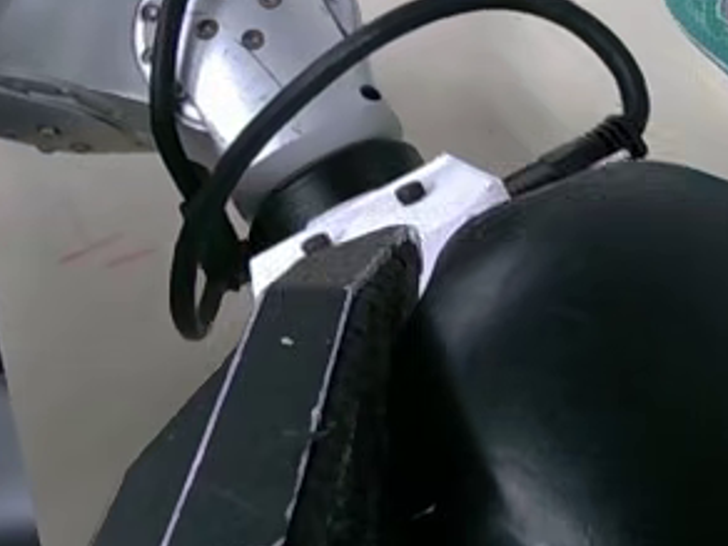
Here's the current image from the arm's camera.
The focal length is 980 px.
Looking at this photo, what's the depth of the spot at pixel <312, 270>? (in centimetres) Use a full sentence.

The z-distance from the camera to the spot at pixel <312, 270> is 8 cm.

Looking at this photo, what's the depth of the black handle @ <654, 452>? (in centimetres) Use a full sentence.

The z-distance from the camera to the black handle @ <654, 452> is 7 cm.

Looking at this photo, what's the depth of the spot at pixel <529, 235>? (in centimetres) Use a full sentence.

The z-distance from the camera to the spot at pixel <529, 235> is 9 cm.

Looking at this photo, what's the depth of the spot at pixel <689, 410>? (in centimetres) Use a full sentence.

The z-distance from the camera to the spot at pixel <689, 410> is 7 cm.

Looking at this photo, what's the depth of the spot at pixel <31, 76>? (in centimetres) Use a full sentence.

The z-distance from the camera to the spot at pixel <31, 76> is 25 cm.

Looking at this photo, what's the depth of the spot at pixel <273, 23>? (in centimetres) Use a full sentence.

The z-distance from the camera to the spot at pixel <273, 23> is 25 cm.

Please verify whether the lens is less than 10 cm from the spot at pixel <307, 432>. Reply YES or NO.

YES.

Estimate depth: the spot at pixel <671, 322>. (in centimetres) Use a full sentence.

The estimated depth of the spot at pixel <671, 322> from the camera is 7 cm.

